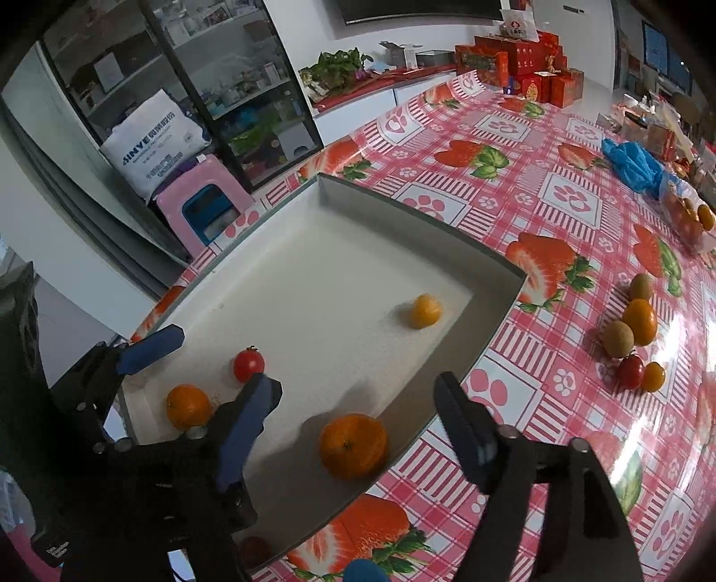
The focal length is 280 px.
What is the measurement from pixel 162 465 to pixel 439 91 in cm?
53.1

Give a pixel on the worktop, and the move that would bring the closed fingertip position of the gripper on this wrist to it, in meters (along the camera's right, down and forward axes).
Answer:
(560,148), offset (0.294, -0.259, 0.125)

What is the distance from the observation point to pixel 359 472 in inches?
4.80

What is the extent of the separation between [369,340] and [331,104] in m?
1.476

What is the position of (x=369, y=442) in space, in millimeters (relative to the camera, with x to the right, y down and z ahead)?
(10, 70, 128)

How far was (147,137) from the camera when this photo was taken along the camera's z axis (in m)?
0.595

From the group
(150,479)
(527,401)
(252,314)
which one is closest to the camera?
(150,479)

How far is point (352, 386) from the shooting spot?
17.5cm

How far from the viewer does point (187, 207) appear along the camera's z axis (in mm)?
842

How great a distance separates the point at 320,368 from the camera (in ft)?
0.612

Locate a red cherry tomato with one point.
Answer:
[631,372]

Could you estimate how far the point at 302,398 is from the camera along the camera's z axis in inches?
7.00

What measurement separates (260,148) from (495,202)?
1.345 meters

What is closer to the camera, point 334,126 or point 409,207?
point 409,207

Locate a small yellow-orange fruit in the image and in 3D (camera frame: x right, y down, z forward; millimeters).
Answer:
[425, 310], at (49, 3, 175)

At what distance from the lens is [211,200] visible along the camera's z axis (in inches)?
35.03

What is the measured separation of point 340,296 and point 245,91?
1365mm

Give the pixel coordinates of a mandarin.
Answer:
(640, 321)

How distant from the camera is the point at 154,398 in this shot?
20.5 cm

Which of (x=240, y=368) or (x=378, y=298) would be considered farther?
(x=378, y=298)

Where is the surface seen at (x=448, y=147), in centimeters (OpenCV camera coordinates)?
(12.4, -20.2, 29.2)
